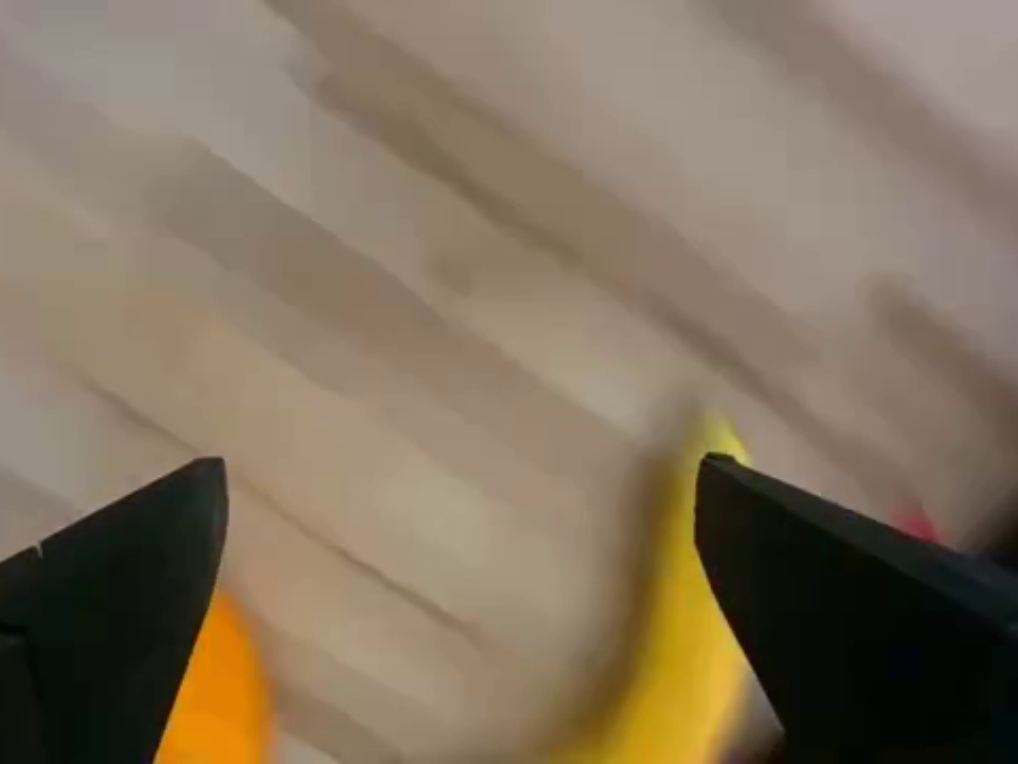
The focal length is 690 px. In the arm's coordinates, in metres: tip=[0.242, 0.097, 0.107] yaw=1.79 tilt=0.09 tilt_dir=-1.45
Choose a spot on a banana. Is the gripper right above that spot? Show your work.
Banana: at (667, 635)
Spot straight below the gripper: (479, 313)
Error right in the picture: about 0.074 m
Error up in the picture: about -0.119 m
Picture right, in the arm's axes = (cos(yaw), sin(yaw)) = (cos(1.79), sin(1.79)) = (-0.217, 0.976)
Picture up, in the arm's axes = (-sin(yaw), cos(yaw)) = (-0.976, -0.217)
Move = error right * picture right + error up * picture up = 0.074 * (-0.217, 0.976) + (-0.119) * (-0.976, -0.217) = (0.100, 0.098) m
New position = tip + move = (0.242, 0.097) + (0.100, 0.098) = (0.342, 0.195) m
Length of the move = sqrt(0.100^2 + 0.098^2) = 0.140 m
Lined up (within 0.02 m)? 0.140 >= 0.02, so no
